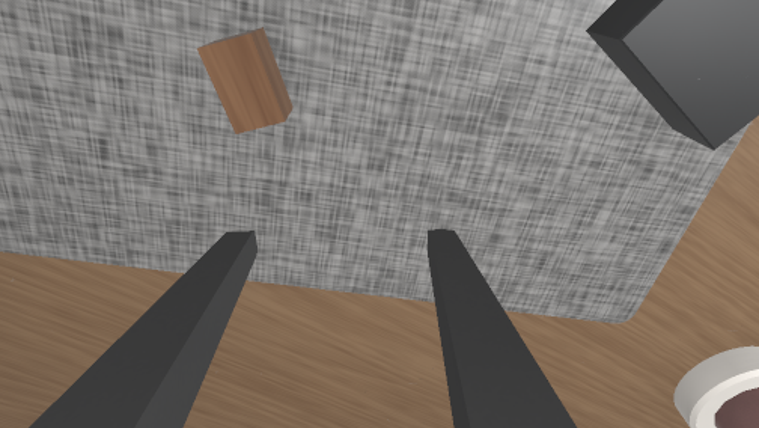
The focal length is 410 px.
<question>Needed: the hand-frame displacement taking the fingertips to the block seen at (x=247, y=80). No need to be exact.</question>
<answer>left: 51 millimetres; up: 17 millimetres; forward: 103 millimetres</answer>
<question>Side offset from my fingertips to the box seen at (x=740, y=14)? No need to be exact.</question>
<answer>right: 158 millimetres</answer>
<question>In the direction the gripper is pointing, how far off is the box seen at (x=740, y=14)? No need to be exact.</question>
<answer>97 millimetres</answer>
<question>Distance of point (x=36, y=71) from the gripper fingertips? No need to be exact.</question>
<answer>202 millimetres</answer>
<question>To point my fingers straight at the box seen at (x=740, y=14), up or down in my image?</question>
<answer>up</answer>
